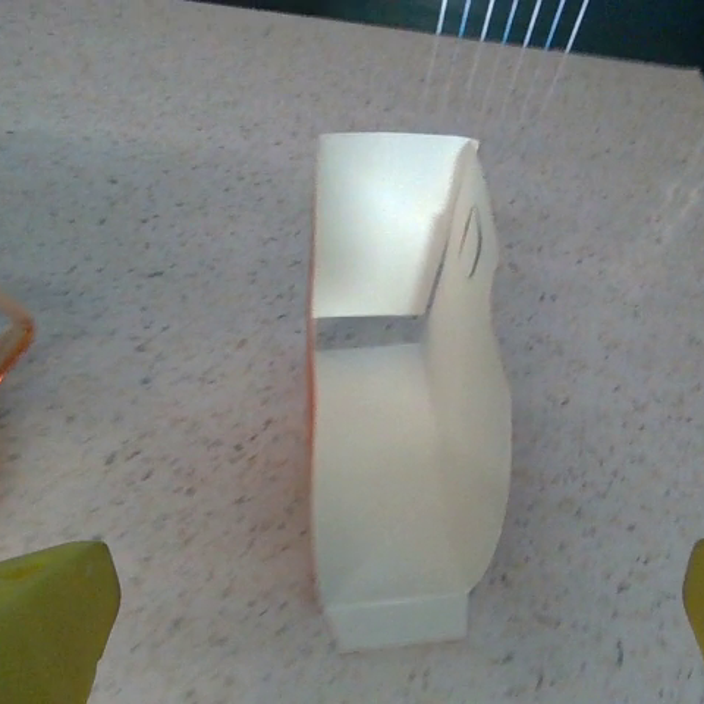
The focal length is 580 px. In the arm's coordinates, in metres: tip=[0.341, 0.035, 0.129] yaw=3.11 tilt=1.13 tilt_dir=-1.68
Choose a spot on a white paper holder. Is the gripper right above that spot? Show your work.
White paper holder: pixel (411, 440)
Where the gripper would land: (339, 688)
Error right in the image ~ 0.026 m
Error up in the image ~ 0.093 m
Image right, in the arm's axes = (cos(yaw), sin(yaw)) = (cos(3.11), sin(3.11)) = (-1.000, 0.032)
Image up, in the arm's axes = (-sin(yaw), cos(yaw)) = (-0.032, -1.000)
Move = error right * image right + error up * image up = 0.026 * (-1.000, 0.032) + 0.093 * (-0.032, -1.000) = (-0.029, -0.092) m
Goal = tip + move = (0.341, 0.035) + (-0.029, -0.092) = (0.312, -0.057) m
Distance to move = sqrt((-0.029)**2 + (-0.092)**2) = 0.096 m
Lined up (within 0.02 m)? 0.096 >= 0.02, so no
